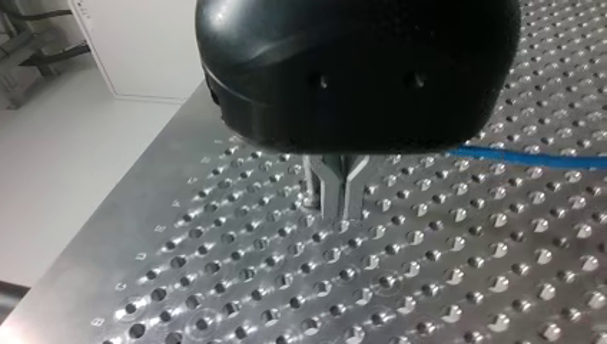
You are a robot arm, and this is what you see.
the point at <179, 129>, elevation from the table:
0.000 m
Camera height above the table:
0.187 m
